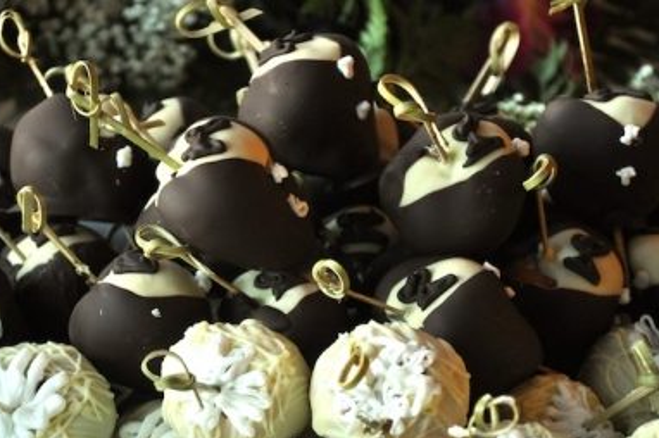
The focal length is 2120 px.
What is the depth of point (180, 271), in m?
0.576
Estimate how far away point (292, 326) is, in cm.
56.5
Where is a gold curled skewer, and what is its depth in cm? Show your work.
Position in the image: (109, 112)
Edge pixels: (66, 71), (176, 169)
Apparent size = sqrt((176 - 66)^2 + (169 - 71)^2) = 147 px
True size: about 3.9 cm
Depth = focal length * true size / apparent size = 2120 * 3.9 / 147 = 56.2 cm
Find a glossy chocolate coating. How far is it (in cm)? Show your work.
Position in the image: (233, 204)
Edge pixels: (173, 150), (307, 266)
Apparent size = sqrt((307 - 173)^2 + (266 - 150)^2) = 177 px
True size: about 4.7 cm
Depth = focal length * true size / apparent size = 2120 * 4.7 / 177 = 56.3 cm
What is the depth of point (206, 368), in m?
0.542
